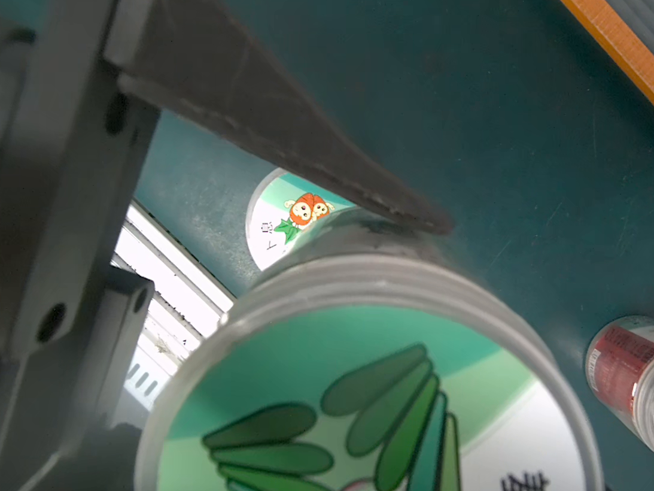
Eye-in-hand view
Judging by eye, pixel <513, 40> is 32.9 cm from the camera.
The image puts pixel <612, 287> at a depth of 33.2 cm.
Along the camera's viewing axis, pixel <620, 362> is 29.7 cm out.
The estimated distance from pixel <170, 470> to pixel <513, 40> is 37.5 cm.
Seen from the camera, pixel <542, 86> lies at a depth of 32.8 cm.
